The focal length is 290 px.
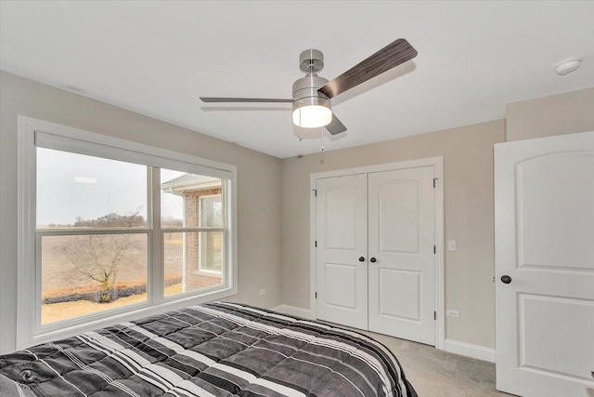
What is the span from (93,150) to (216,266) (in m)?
1.90

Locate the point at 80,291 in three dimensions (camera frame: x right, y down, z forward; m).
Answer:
(-1.82, 0.78, 2.45)

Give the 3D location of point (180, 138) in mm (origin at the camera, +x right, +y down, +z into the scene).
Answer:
(-1290, -668, 3240)

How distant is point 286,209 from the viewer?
15.3 ft

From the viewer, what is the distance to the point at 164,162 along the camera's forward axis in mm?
3074

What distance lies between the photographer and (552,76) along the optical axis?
7.07 ft

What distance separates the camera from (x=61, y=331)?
227 centimetres

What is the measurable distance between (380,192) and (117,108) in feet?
9.92

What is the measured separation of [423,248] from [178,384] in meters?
2.98

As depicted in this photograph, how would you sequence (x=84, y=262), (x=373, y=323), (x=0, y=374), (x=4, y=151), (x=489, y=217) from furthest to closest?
(x=373, y=323) > (x=489, y=217) > (x=84, y=262) > (x=4, y=151) > (x=0, y=374)

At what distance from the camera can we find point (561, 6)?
146cm

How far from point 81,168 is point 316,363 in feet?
8.03

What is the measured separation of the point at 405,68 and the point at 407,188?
182 centimetres

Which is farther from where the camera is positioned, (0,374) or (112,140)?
(112,140)

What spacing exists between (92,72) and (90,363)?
6.19 feet

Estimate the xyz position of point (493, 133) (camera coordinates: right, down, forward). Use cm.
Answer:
(206, -68, 306)

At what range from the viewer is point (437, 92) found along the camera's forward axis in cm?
241

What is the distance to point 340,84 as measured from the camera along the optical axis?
1524mm

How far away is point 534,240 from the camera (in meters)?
2.34

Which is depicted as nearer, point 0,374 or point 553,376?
point 0,374

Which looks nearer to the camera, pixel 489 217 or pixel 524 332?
pixel 524 332

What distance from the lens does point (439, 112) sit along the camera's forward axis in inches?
112

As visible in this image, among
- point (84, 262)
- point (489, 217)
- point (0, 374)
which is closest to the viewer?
point (0, 374)
